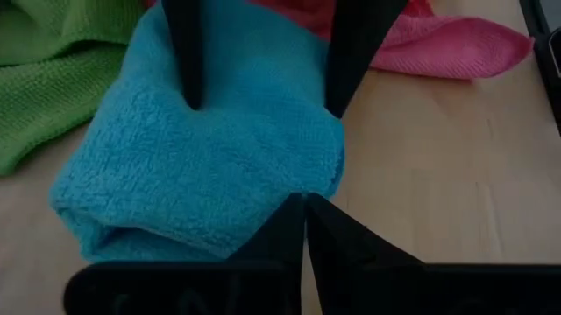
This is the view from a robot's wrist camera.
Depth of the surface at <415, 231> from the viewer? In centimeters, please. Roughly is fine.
14 centimeters

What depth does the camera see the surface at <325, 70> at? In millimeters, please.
132 millimeters

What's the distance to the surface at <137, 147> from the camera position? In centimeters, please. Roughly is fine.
10 centimeters

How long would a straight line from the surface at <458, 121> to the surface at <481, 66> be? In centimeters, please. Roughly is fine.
4 centimeters

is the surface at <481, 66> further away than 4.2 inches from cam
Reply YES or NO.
YES

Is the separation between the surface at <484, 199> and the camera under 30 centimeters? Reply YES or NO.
YES

